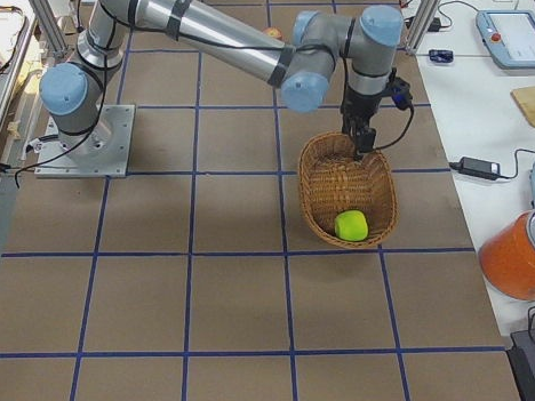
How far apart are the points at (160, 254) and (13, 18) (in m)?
2.202
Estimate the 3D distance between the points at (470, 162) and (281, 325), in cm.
77.9
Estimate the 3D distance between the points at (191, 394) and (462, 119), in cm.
117.3
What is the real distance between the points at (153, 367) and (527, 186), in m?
1.148
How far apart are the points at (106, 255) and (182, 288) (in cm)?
21.5
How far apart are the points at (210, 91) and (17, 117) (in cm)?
149.5
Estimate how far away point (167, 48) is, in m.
1.428
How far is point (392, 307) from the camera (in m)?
0.994
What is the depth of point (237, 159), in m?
1.210
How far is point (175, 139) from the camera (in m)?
1.246
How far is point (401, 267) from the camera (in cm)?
103.9
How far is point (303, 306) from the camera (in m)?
1.001
